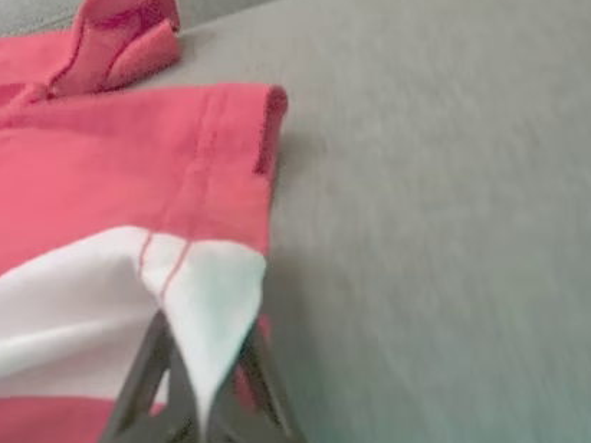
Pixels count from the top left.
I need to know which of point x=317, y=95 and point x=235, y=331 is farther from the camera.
point x=317, y=95

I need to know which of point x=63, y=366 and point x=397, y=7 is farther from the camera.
point x=397, y=7

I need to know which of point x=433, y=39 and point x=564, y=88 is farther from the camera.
point x=433, y=39

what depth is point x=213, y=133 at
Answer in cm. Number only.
18.0

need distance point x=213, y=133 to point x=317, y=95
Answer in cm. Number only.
4.8

